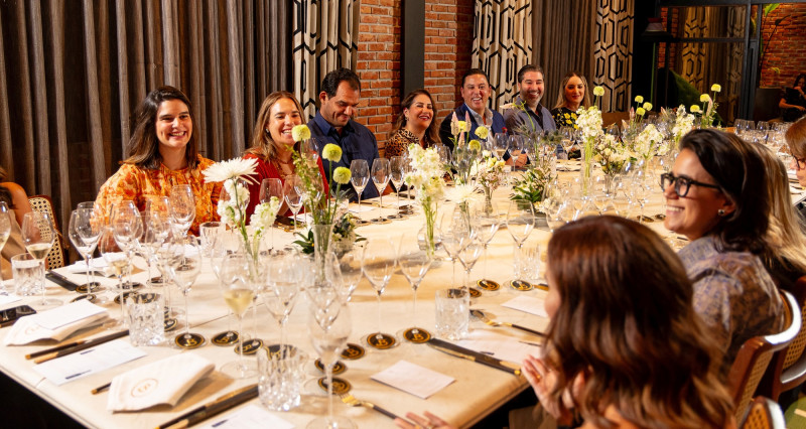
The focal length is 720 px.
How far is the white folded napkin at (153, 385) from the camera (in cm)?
152.6
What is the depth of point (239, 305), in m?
1.652
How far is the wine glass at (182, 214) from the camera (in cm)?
249.4
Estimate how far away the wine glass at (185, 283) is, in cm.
187.0
